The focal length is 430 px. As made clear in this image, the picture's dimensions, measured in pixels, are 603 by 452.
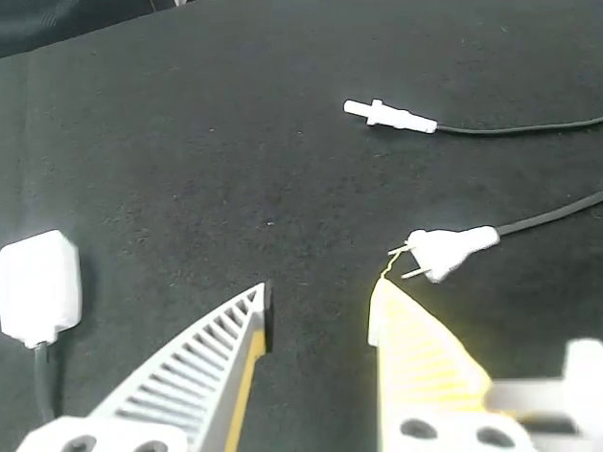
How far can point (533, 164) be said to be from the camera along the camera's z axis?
0.252 metres

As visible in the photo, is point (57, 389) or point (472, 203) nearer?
point (57, 389)

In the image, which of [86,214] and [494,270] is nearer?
[494,270]

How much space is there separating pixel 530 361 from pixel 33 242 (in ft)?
0.785

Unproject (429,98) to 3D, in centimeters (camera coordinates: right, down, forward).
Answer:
(8.6, -8.6, 29.3)

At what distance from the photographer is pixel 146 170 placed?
0.276 m

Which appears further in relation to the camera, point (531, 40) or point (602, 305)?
point (531, 40)

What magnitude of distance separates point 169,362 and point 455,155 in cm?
21.7

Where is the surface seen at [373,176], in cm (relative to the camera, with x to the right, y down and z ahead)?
(4.2, -2.9, 25.6)

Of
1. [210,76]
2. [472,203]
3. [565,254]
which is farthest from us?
[210,76]

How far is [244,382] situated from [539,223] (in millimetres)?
185

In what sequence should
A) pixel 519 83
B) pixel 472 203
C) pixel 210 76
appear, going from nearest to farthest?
pixel 472 203 → pixel 519 83 → pixel 210 76

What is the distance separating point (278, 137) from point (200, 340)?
7.80 inches

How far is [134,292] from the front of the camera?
8.78 inches

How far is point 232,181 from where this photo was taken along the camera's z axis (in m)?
0.264

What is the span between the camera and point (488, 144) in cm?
26.3

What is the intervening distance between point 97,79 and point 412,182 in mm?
258

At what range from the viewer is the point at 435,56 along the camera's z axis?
0.319 meters

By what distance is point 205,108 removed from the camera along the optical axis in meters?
0.307

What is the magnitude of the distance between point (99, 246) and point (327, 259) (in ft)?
0.421

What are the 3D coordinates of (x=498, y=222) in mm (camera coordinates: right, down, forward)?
(102, -2, 230)

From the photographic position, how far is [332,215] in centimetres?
24.2

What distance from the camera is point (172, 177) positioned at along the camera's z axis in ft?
0.887
